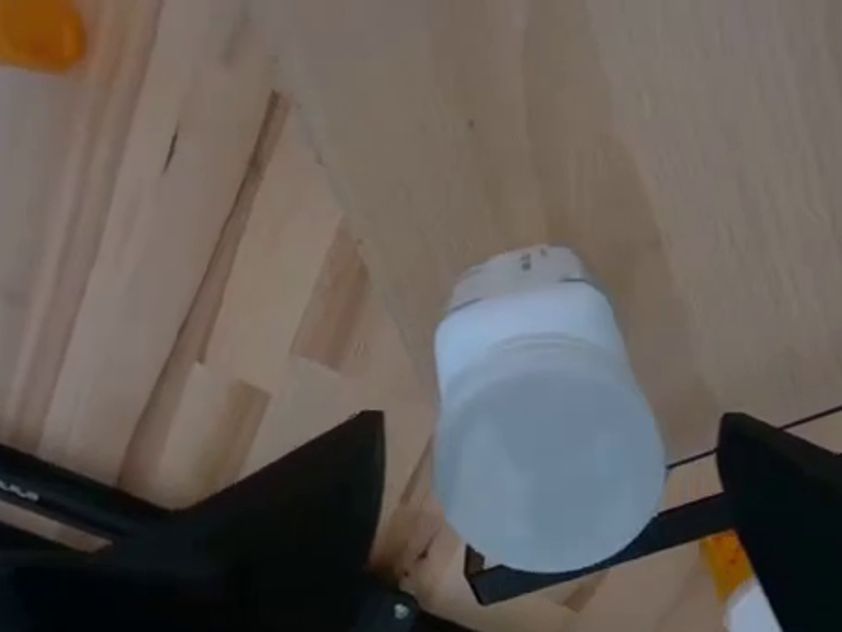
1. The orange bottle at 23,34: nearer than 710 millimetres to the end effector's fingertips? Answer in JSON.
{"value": true}
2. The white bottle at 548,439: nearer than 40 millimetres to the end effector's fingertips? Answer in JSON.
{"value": true}
